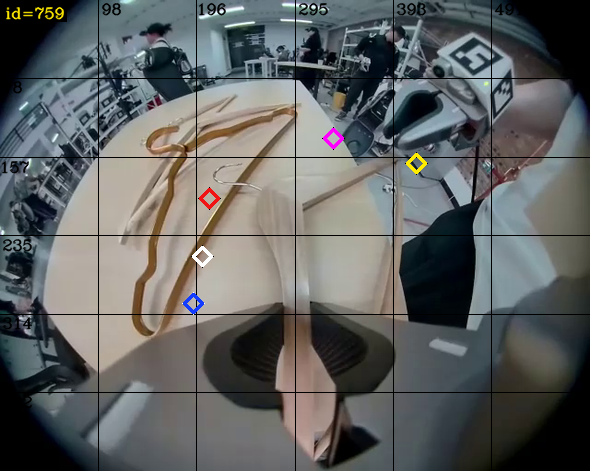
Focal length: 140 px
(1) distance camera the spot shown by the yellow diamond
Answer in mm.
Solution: 1411 mm
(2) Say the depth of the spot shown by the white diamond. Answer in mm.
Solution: 119 mm
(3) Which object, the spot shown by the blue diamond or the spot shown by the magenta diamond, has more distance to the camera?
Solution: the spot shown by the magenta diamond
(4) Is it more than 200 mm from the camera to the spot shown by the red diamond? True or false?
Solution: false
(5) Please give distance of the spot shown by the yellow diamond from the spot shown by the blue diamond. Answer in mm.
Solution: 2415 mm
